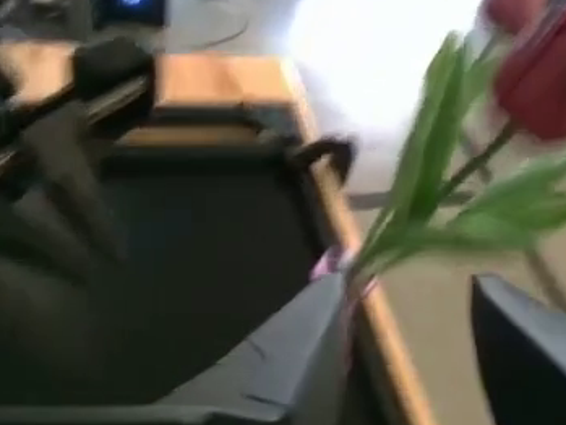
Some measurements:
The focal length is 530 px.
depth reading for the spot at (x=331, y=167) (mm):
545
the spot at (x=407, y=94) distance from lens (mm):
2199
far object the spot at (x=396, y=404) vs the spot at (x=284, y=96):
spot at (x=284, y=96)
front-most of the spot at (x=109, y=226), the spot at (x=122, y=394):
spot at (x=109, y=226)
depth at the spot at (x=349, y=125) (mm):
1988
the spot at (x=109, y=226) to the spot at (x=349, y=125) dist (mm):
1797
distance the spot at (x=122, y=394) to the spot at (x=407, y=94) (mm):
2031
